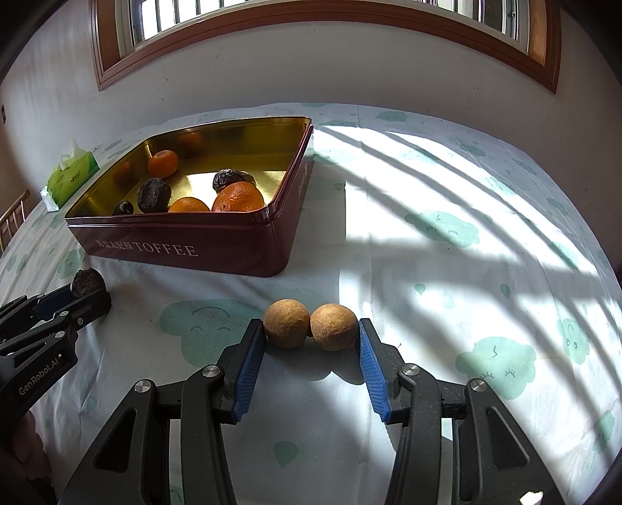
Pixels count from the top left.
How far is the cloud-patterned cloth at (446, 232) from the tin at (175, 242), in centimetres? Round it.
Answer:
20 centimetres.
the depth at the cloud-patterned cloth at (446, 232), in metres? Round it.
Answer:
0.17 metres.
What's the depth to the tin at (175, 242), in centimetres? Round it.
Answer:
14 centimetres.
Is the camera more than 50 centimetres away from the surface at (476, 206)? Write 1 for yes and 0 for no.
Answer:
0
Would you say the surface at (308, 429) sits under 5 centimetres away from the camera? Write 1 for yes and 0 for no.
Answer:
0
